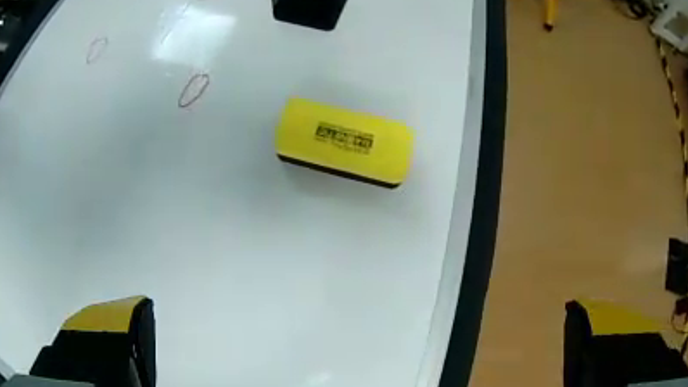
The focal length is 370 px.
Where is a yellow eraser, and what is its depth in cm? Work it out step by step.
Position in the image: (325, 139)
Edges: (279, 126), (410, 159)
Apparent size = sqrt((410 - 279)^2 + (159 - 126)^2) = 135 px
Real size ≈ 10.9 cm
Distance = focal length * real size / apparent size = 370 * 10.9 / 135 = 29.9 cm
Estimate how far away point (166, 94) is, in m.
0.32
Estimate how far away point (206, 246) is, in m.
0.27
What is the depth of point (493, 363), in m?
0.93
